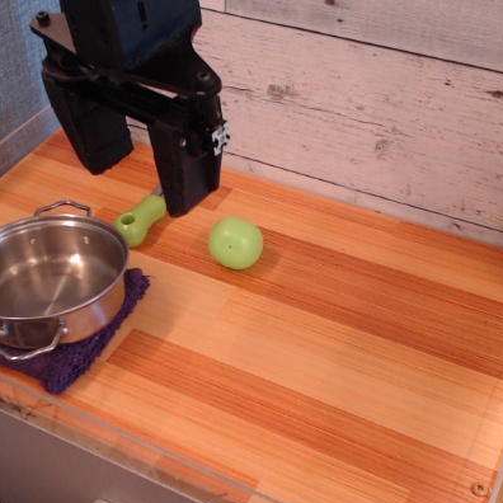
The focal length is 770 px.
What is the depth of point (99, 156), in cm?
35.4
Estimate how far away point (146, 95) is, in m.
0.309
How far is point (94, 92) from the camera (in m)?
0.323
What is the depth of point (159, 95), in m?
0.307
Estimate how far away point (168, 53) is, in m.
0.293
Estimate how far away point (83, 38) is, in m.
0.291
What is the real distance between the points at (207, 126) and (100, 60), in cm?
4.8
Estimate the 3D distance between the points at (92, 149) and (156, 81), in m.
0.077
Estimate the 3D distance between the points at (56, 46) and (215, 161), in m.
0.079
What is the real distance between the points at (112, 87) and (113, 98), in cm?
0.5
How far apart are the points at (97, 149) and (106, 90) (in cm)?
3.9
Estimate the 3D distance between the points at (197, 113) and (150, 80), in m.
0.021
